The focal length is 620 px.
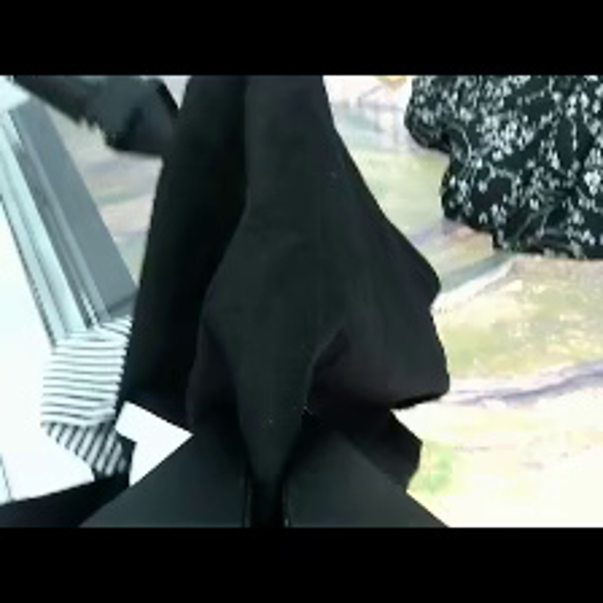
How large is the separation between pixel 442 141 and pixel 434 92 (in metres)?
0.081

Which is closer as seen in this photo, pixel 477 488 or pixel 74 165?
pixel 477 488

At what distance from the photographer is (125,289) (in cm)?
70.4

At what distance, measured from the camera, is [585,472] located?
0.475 meters

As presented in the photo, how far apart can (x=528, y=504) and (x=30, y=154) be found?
79.7 centimetres

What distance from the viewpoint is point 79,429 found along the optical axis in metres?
0.498

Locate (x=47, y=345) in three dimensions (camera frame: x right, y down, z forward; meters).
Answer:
(-0.238, 0.013, 0.684)

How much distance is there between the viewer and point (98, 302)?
0.703m

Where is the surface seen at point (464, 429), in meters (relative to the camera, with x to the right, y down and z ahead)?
(0.169, 0.079, 0.516)

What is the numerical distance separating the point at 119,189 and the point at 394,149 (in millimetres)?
352

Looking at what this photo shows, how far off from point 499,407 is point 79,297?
18.38 inches

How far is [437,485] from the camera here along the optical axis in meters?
0.494

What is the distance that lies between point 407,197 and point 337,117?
17.4cm

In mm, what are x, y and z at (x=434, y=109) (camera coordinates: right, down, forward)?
(196, -256, 701)

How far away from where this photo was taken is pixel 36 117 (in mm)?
960

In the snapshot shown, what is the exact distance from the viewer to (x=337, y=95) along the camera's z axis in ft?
2.634

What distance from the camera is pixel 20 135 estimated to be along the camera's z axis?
3.084 ft

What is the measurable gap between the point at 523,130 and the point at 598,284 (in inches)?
6.89

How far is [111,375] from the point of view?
0.512 meters
